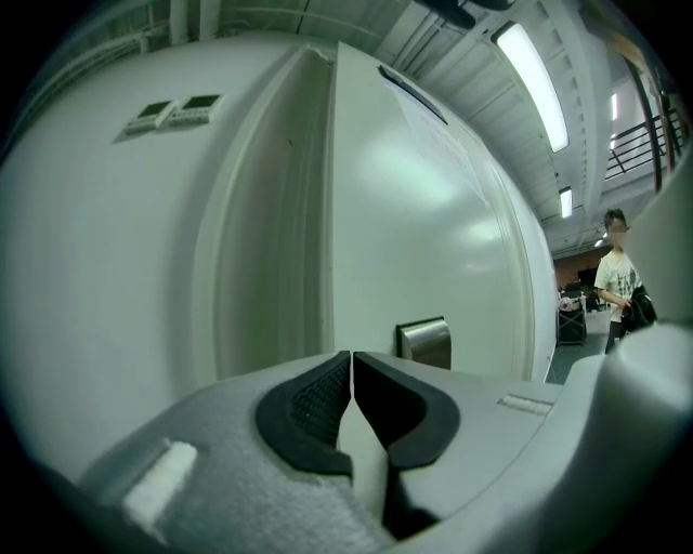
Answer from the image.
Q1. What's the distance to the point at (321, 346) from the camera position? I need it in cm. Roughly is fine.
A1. 11 centimetres.

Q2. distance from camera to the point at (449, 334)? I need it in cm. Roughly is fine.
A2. 15 centimetres.

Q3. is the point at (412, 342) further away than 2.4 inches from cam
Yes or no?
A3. Yes.

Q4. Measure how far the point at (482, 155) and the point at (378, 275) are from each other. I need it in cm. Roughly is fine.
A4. 92 centimetres.

